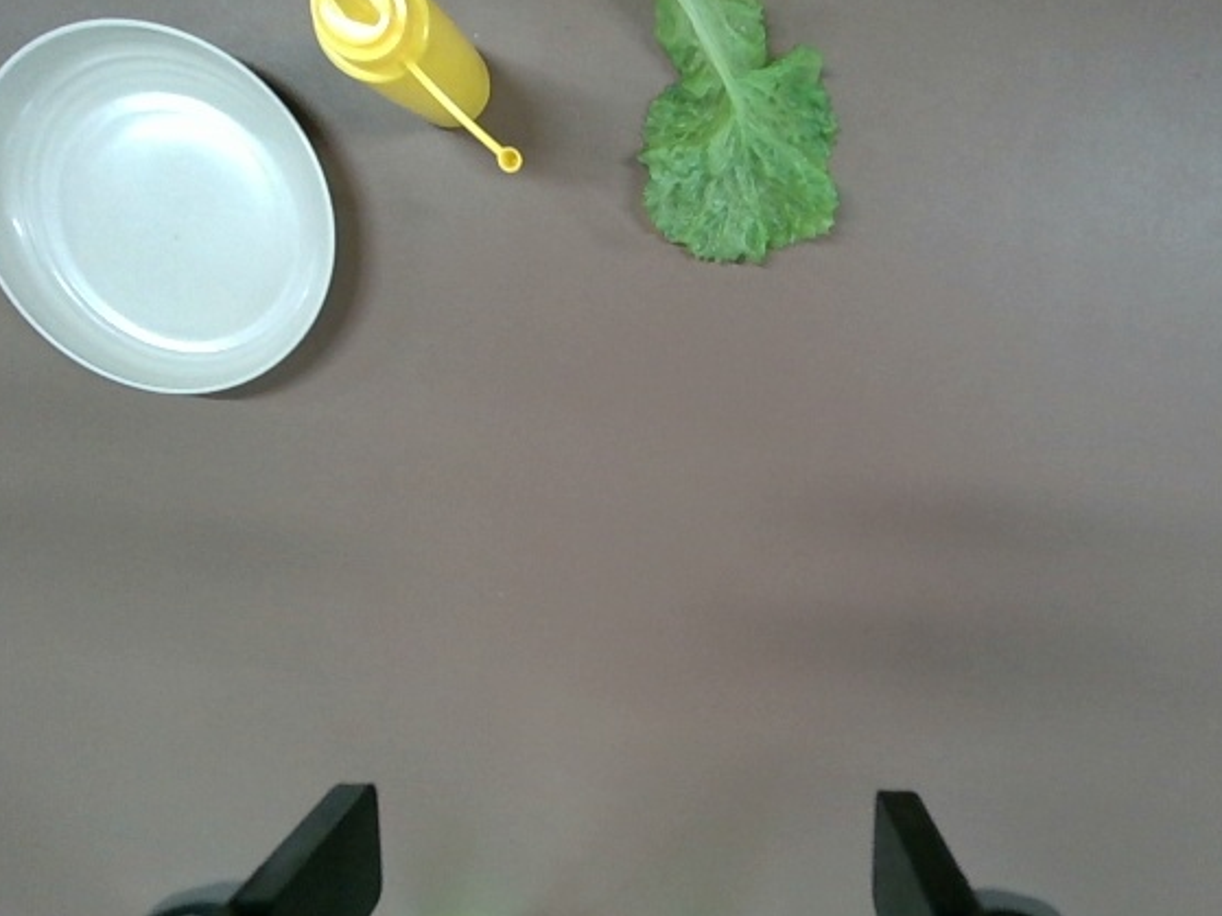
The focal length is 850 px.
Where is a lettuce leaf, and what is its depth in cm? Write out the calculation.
Pixel: (739, 136)
Endpoints: (645, 118), (833, 118)
Span in the image = 833 - 645 = 188 px
Physical span ~ 10.7 cm
Distance = focal length * physical span / span in the image = 850 * 10.7 / 188 = 48.4 cm
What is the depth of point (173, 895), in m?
0.631
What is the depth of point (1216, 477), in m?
0.550
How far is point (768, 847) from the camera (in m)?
0.628
